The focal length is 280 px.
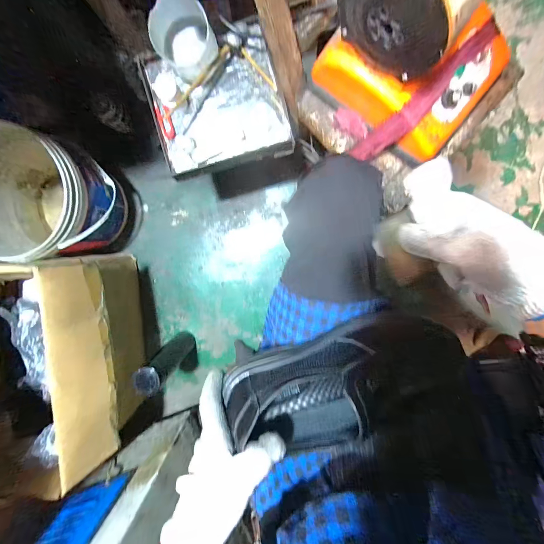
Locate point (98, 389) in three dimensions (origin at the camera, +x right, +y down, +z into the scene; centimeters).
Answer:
(-33.7, 22.8, 55.0)

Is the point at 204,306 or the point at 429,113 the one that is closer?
the point at 429,113

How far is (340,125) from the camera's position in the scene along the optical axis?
0.464 m

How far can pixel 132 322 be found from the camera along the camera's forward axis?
0.724 meters

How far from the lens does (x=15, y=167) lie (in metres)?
0.652

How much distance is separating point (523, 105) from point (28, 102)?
1.189 m

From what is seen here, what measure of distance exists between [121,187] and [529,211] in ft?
3.583

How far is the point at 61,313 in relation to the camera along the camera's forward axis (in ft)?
1.576

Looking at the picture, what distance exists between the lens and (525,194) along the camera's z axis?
753mm

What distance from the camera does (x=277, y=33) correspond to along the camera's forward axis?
0.359 meters

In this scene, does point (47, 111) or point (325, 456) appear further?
point (47, 111)

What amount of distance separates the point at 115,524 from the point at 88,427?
0.171m

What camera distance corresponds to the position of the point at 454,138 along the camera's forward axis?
457 millimetres

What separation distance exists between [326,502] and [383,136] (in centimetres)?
45.3

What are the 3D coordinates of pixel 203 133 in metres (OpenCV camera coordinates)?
(-0.122, -0.246, 0.504)

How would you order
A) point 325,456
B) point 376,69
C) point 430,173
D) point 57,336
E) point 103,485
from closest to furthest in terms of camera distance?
point 430,173 < point 325,456 < point 376,69 < point 57,336 < point 103,485

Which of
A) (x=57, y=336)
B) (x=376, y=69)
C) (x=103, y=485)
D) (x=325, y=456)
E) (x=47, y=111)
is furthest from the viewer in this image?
(x=47, y=111)

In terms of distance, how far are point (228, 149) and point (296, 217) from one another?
24.7 cm

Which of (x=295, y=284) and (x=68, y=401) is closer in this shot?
(x=295, y=284)

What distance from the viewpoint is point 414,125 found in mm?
394

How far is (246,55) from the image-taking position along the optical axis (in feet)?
1.614

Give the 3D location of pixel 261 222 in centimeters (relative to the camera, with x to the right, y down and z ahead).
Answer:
(-2.9, -13.7, 77.9)

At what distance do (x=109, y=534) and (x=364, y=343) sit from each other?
0.494 meters
